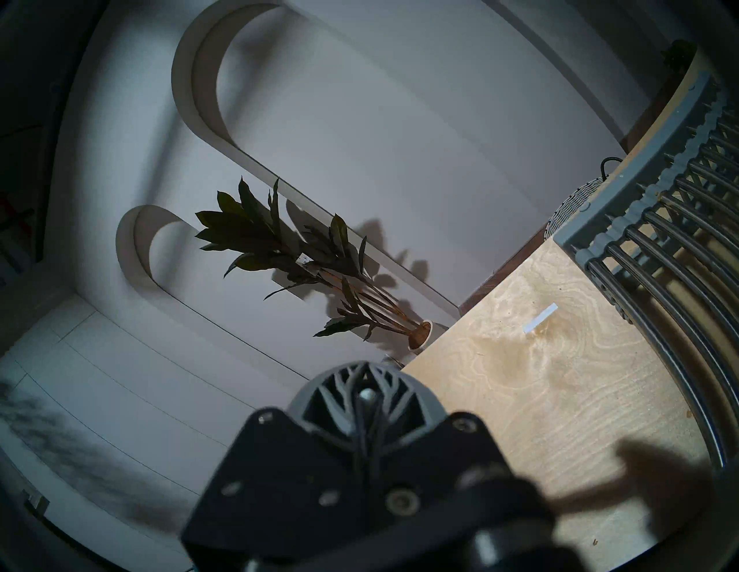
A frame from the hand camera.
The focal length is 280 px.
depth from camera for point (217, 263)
It's about 6.2 ft away.
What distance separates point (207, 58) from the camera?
Point (207, 58) sits about 4.3 ft away.
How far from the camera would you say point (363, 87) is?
4.4 ft or so.
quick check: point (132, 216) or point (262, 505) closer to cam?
It's point (262, 505).
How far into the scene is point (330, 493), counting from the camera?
About 0.2 ft.
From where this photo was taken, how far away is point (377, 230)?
Its depth is about 5.6 ft.
